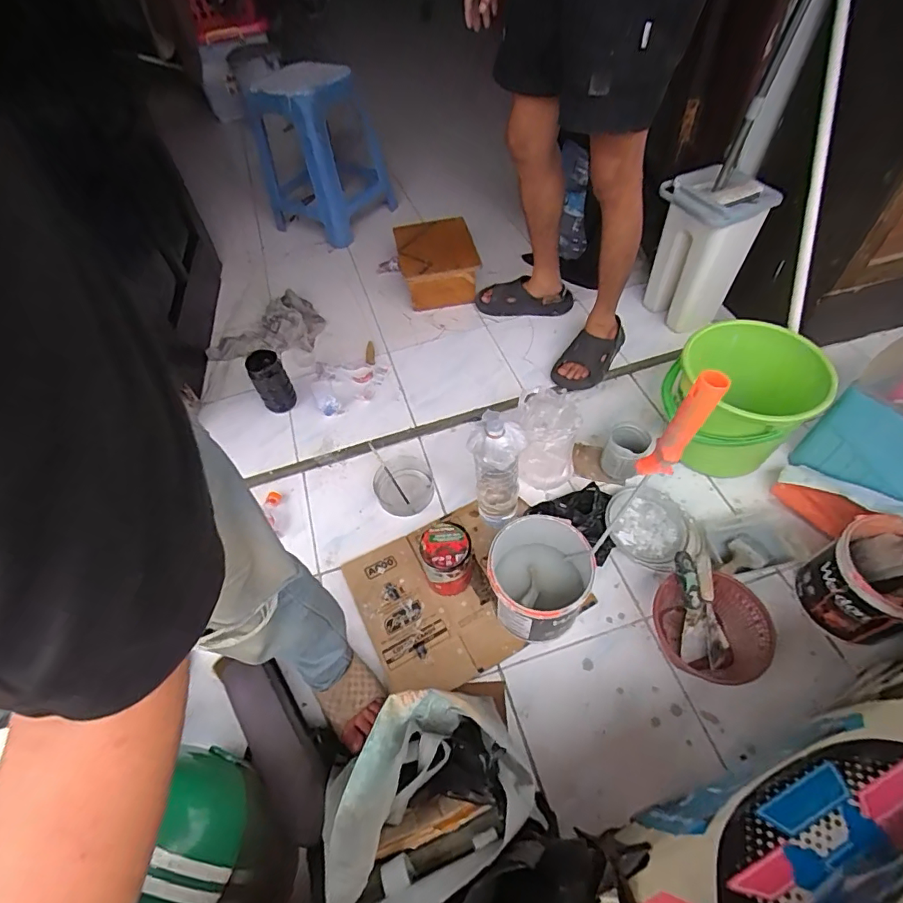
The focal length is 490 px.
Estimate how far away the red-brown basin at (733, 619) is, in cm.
88.2
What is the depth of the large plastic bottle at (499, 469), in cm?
94.6
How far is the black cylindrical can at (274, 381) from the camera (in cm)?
122.1
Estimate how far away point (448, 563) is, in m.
0.911
